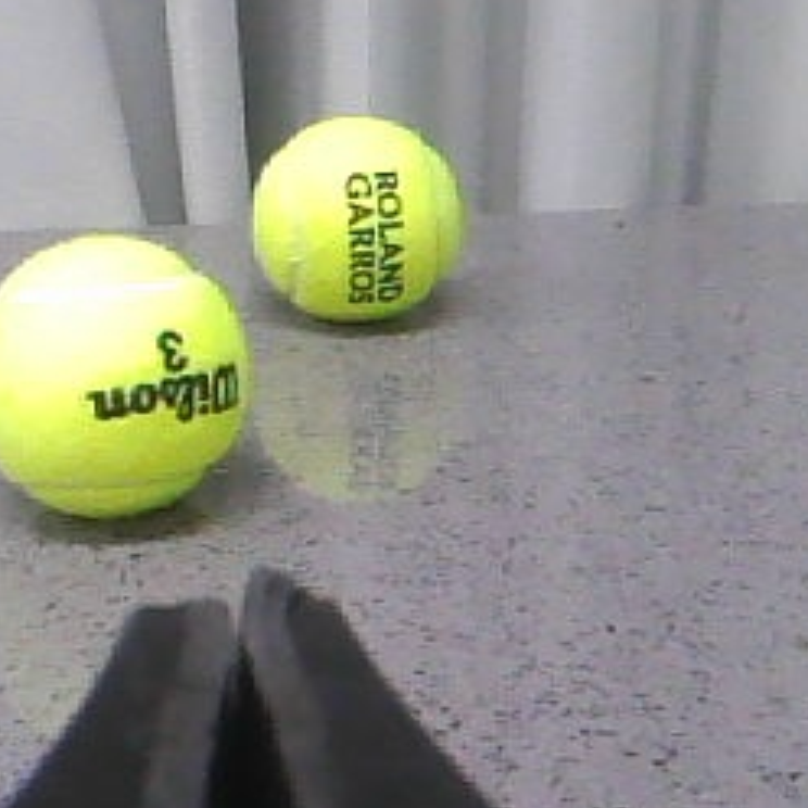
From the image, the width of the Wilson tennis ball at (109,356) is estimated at 7 cm.
